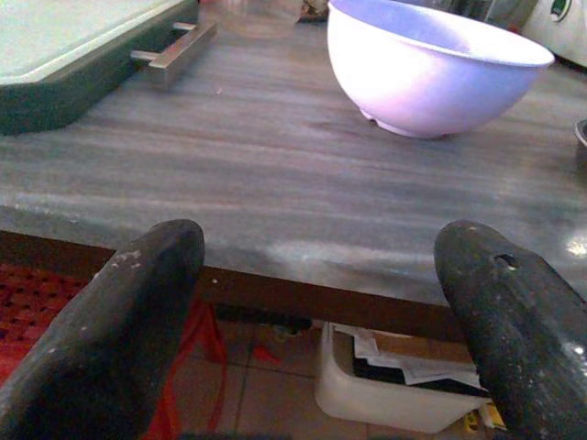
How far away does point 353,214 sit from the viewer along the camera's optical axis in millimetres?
165

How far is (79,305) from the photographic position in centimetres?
6.3

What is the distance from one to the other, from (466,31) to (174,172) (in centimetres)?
24.3

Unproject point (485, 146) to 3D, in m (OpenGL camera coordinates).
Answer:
(0.127, 0.050, -0.248)

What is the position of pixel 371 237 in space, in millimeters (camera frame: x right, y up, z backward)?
(31, -8, -154)

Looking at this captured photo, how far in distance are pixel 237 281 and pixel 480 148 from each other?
0.613ft

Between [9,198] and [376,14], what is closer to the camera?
[9,198]

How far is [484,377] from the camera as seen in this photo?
0.074 meters

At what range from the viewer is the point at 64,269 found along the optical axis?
160 millimetres

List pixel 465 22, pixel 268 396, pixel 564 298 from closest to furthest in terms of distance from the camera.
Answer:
pixel 564 298 < pixel 465 22 < pixel 268 396

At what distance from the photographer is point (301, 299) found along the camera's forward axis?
0.160 meters

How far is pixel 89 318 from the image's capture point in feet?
0.198

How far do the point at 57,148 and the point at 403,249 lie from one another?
0.525ft

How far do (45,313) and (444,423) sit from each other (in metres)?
0.767

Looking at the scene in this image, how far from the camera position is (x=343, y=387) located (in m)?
0.699

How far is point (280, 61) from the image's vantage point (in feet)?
1.038

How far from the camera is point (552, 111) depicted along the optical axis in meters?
0.337

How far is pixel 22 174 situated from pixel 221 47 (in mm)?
221

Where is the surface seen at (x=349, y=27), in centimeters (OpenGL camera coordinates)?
(2.9, 10.5, -20.0)

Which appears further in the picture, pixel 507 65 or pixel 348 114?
pixel 348 114

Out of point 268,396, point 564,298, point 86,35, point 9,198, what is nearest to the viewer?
point 564,298

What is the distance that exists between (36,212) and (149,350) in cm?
10.7

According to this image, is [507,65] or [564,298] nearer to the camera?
[564,298]
